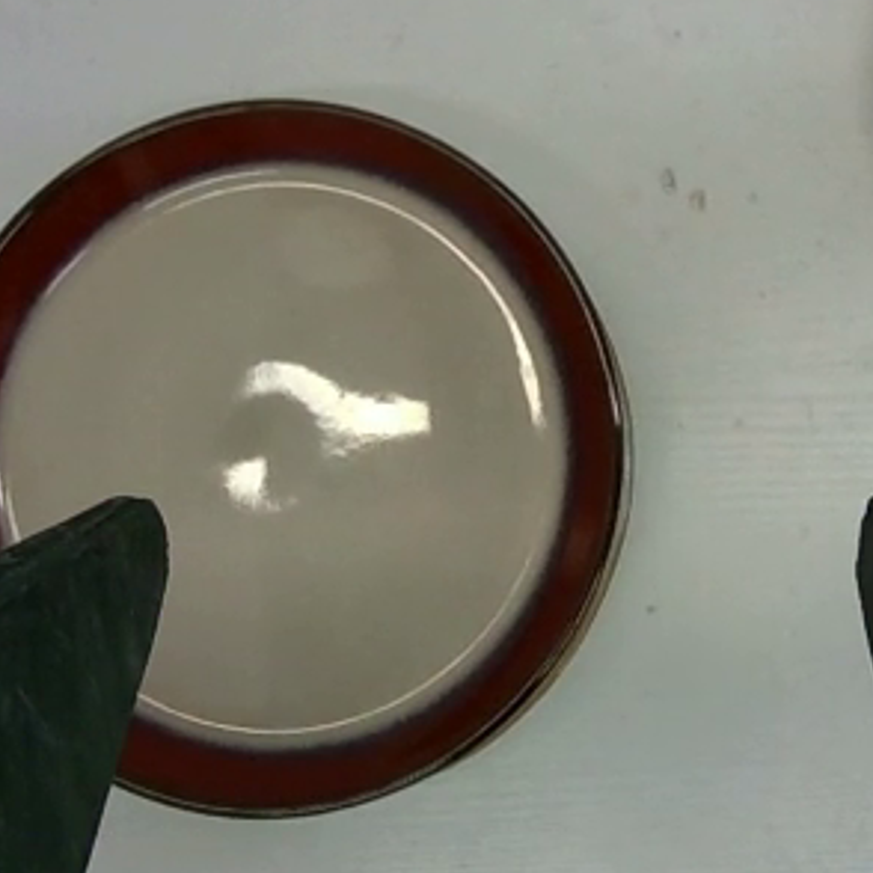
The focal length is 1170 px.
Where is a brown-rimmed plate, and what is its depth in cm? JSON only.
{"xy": [277, 440], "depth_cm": 35.5}
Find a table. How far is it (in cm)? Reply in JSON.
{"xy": [782, 797], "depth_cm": 35.2}
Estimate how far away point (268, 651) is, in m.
0.340
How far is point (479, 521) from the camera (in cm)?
34.5
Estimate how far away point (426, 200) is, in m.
0.352
